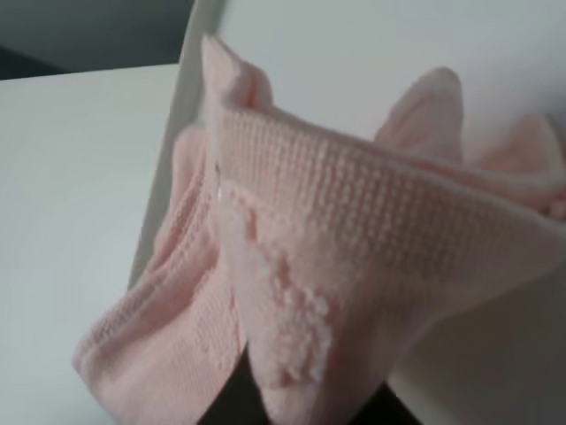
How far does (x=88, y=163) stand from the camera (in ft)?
1.17

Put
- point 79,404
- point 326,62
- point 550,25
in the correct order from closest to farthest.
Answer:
point 550,25
point 326,62
point 79,404

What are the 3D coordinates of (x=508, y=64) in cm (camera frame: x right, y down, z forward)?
(7.6, -5.1, 18.6)

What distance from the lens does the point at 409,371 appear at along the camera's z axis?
7.80 inches

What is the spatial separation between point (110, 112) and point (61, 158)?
0.195 ft

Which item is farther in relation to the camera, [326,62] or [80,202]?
[80,202]

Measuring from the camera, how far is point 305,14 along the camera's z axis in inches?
10.04

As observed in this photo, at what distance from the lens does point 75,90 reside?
0.38m

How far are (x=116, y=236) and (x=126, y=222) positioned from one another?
0.038ft

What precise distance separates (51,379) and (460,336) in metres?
0.28

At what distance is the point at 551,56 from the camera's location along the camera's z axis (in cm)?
17.7

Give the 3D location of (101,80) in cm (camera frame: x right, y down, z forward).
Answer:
(-12.2, -8.9, 36.1)

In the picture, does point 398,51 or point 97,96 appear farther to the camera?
point 97,96

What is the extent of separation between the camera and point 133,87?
1.107 ft

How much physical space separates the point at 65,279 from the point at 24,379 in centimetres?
8.5

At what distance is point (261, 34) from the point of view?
10.79 inches

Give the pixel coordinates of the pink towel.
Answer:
[292,275]

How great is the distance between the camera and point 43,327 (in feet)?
1.22
